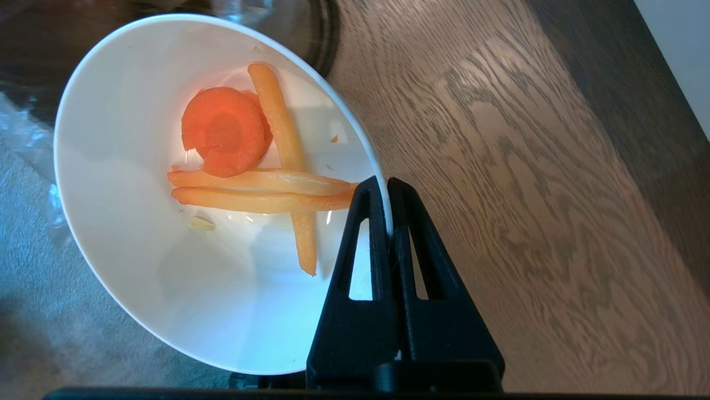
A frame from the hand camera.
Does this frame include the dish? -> Yep.
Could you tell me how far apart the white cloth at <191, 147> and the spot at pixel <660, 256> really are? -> I can't see the white cloth here.
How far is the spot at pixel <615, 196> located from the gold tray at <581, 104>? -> I can't see the gold tray here.
